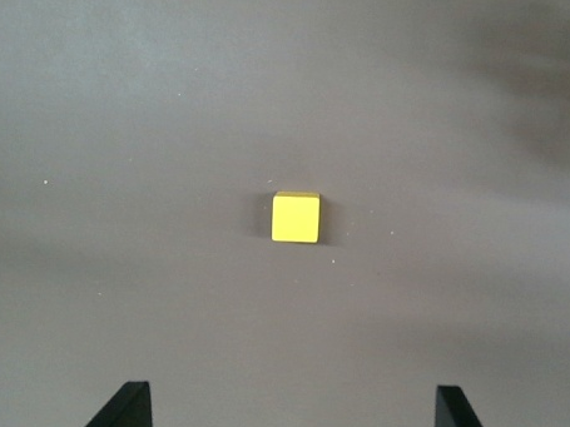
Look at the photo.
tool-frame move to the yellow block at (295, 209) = left: 0.9 in, up: 1.2 in and forward: 14.6 in
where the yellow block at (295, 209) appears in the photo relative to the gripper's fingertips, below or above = above
